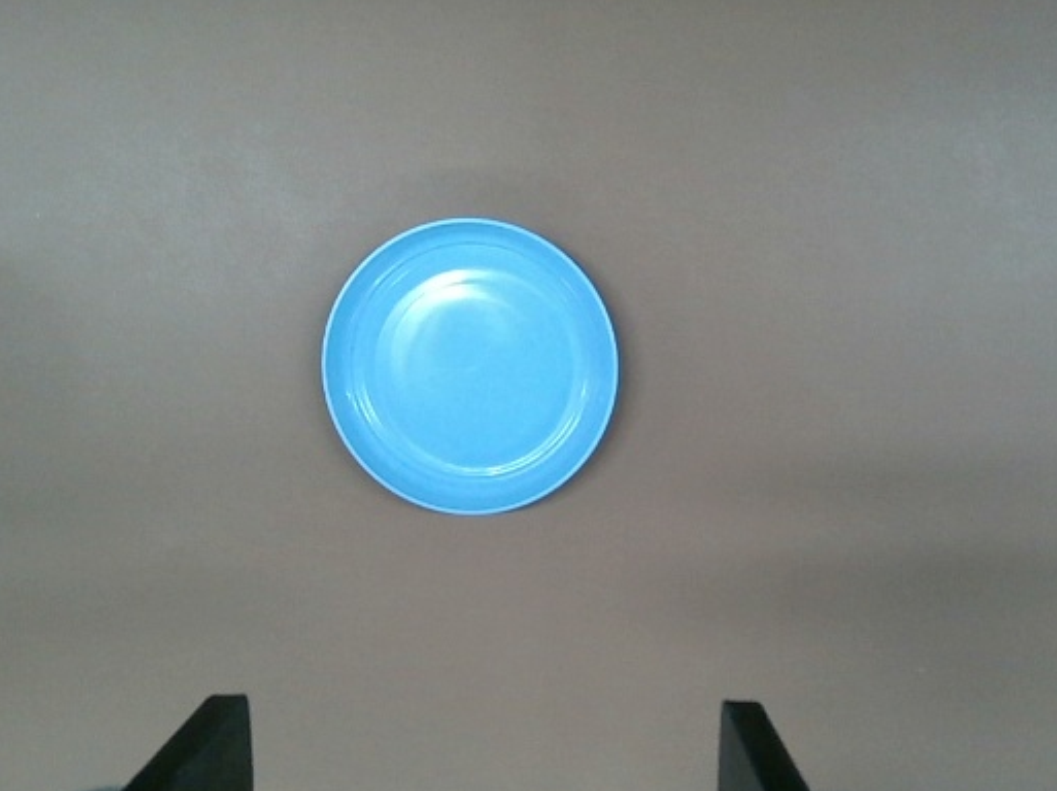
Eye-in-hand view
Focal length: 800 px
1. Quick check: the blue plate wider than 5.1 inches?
yes
